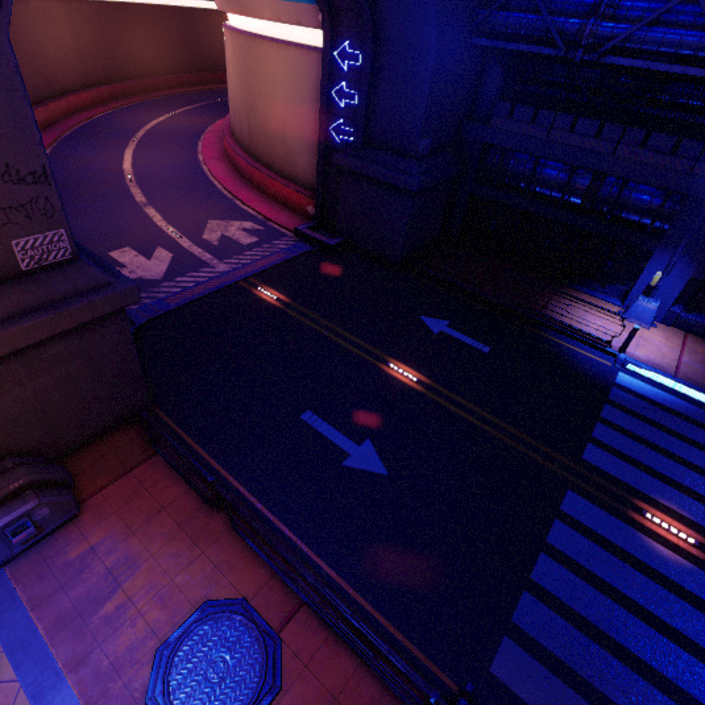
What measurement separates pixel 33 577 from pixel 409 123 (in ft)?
58.5

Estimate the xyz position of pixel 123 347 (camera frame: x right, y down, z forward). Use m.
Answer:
(-5.43, -0.14, 9.90)

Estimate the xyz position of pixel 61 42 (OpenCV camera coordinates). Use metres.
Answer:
(-23.72, -25.26, 32.84)

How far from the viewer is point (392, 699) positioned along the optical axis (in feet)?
24.3

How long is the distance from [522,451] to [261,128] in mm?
21744

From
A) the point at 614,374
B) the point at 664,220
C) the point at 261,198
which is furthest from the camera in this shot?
the point at 261,198

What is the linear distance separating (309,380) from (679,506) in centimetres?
1046

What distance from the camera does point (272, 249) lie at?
19.6 m

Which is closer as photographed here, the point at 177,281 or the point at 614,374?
the point at 614,374

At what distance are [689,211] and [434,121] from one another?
10030 millimetres

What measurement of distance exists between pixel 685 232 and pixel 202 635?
19533mm

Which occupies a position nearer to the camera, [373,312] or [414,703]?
[414,703]

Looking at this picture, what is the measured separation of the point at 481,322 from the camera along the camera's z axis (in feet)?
54.9

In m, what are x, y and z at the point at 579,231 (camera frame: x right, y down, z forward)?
(9.85, -5.31, 18.26)

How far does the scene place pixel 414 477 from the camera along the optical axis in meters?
11.0

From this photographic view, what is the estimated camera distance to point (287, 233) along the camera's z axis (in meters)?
21.1

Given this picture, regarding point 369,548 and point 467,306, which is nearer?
point 369,548

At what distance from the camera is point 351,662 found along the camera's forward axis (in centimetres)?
772

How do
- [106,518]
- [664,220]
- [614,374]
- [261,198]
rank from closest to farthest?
[106,518]
[614,374]
[664,220]
[261,198]

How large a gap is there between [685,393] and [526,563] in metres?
9.58

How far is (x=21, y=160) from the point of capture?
7.01 metres

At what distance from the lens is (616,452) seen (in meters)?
12.3

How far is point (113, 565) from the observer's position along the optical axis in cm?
845
